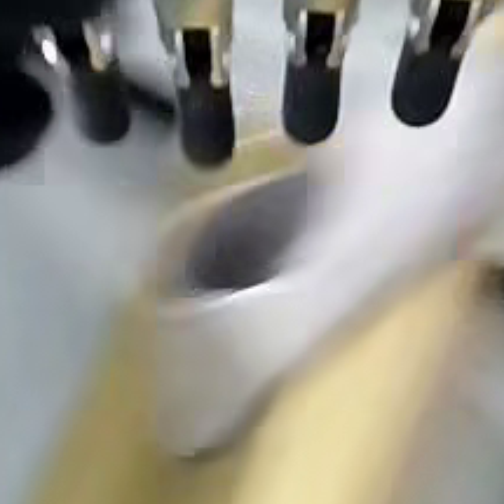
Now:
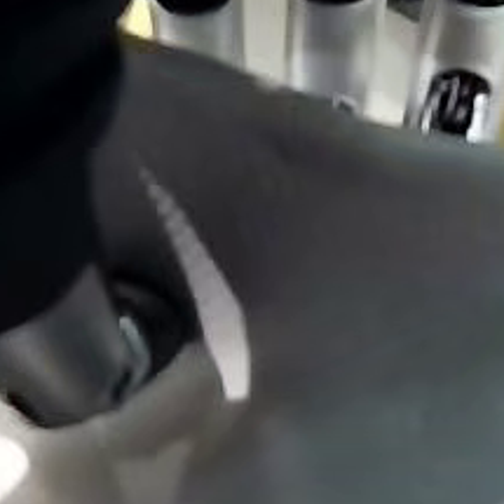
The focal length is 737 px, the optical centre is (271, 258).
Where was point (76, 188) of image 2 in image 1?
on the gripper
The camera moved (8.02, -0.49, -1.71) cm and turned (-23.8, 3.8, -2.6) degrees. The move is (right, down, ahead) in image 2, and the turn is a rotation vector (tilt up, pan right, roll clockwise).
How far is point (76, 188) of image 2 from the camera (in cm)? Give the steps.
Match in image 1: it moves with the camera, so can't triangulate
Estimated depth ≈ 6.8 cm
